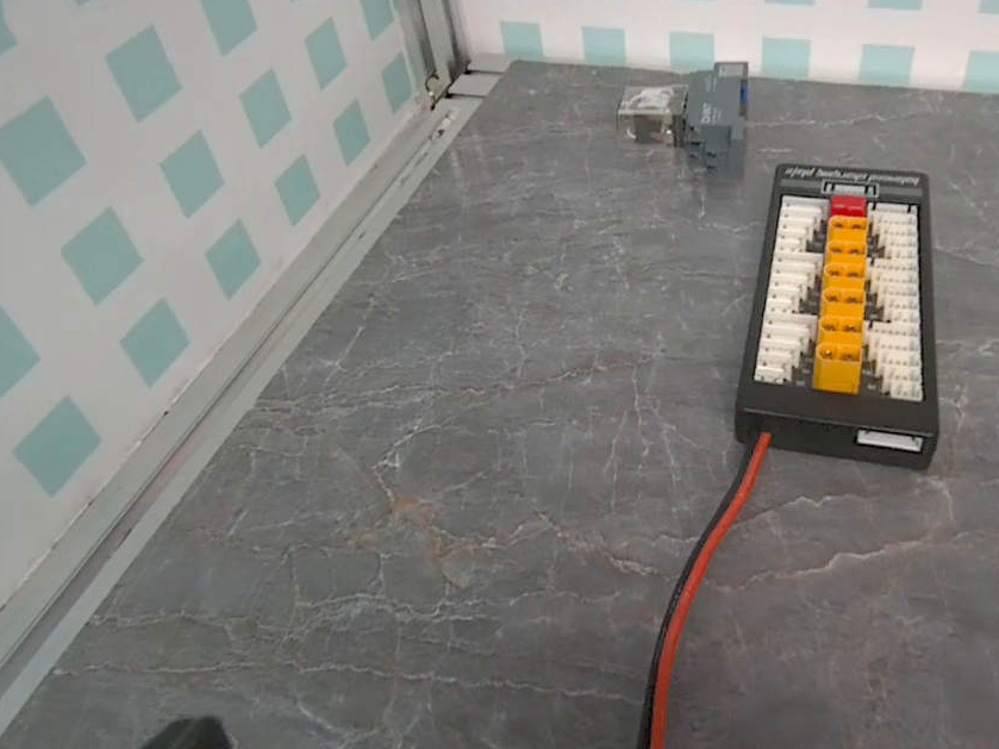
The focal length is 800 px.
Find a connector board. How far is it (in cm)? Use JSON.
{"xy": [836, 381], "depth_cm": 28.0}
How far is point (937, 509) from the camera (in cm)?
26.3
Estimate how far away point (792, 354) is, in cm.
29.2
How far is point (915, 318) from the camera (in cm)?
29.8
